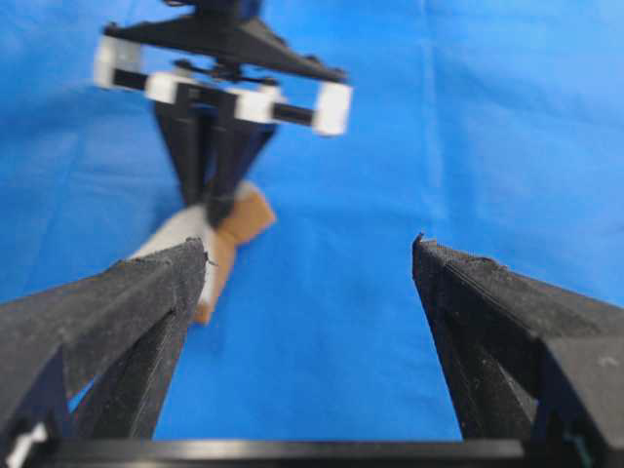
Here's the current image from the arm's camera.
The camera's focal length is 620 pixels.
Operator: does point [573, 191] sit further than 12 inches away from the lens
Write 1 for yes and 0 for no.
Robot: 1
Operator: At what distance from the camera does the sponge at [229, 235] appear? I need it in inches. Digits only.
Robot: 14.4
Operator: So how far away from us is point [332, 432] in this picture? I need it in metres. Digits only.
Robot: 0.324
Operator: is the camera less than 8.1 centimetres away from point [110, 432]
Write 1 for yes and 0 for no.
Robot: 0
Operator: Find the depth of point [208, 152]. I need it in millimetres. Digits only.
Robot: 341
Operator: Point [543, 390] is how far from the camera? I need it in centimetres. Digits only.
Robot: 9.1
